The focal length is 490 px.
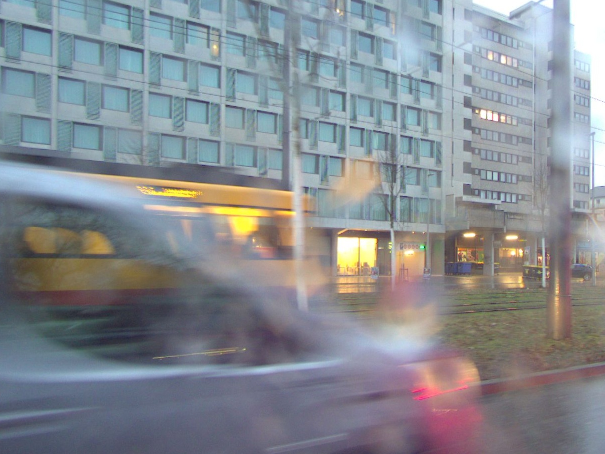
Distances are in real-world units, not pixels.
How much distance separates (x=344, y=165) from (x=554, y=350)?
37.8 m

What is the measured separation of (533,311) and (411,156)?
3799 centimetres

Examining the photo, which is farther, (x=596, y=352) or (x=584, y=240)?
(x=584, y=240)

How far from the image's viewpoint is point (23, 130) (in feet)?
109

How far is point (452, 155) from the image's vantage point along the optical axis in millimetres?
63057

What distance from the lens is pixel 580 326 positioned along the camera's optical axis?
29.9 ft

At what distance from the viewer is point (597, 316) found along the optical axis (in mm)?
10935

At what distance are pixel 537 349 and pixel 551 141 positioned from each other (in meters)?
3.44

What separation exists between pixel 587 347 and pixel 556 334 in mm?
743

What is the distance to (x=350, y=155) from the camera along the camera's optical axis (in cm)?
4450

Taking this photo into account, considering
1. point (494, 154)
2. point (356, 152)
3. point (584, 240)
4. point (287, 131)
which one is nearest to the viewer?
point (287, 131)

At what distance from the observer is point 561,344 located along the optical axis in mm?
7283

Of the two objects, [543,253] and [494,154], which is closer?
[543,253]

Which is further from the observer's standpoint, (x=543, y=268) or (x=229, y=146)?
(x=229, y=146)

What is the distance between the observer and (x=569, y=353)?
6934 millimetres

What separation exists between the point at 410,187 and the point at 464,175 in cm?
1978

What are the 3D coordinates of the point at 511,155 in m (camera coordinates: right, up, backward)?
(31.37, 10.22, -72.84)

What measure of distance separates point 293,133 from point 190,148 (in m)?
33.2

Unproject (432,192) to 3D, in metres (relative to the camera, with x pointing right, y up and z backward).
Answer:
(13.13, 3.30, -49.16)

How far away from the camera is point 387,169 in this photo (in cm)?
2036

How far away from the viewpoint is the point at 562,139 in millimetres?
8143

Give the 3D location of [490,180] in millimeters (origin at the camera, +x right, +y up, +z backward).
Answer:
(27058, 6366, -69815)

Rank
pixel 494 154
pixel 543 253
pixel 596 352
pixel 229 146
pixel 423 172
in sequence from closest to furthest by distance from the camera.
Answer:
pixel 596 352 → pixel 543 253 → pixel 229 146 → pixel 423 172 → pixel 494 154
